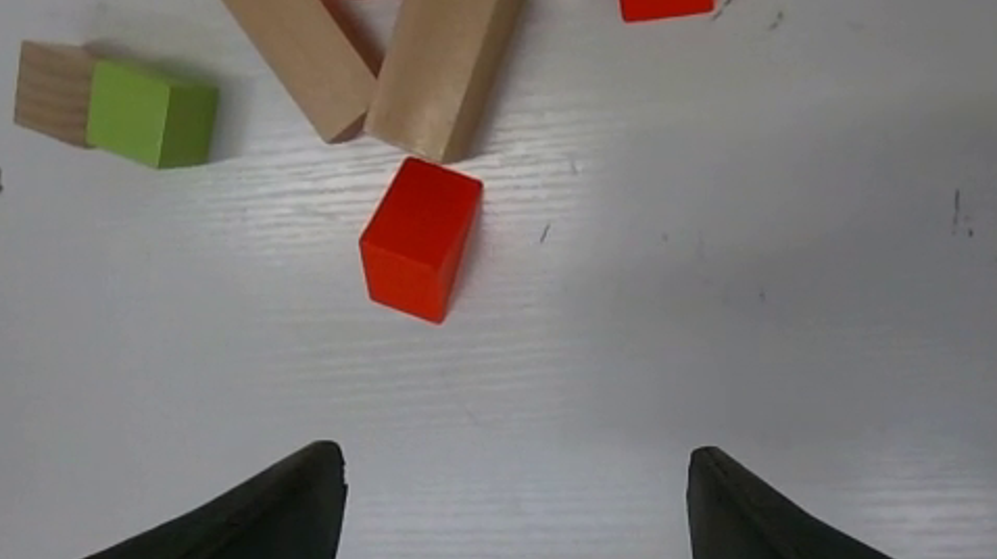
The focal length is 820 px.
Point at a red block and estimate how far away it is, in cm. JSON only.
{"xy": [411, 247], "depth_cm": 23.7}
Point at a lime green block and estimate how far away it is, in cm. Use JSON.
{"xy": [153, 117], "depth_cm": 23.6}
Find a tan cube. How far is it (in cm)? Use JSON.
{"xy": [55, 76], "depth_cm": 23.9}
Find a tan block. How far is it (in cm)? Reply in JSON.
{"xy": [457, 17], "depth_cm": 21.3}
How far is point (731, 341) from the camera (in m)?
0.248
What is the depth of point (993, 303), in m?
0.231
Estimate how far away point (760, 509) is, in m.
0.109
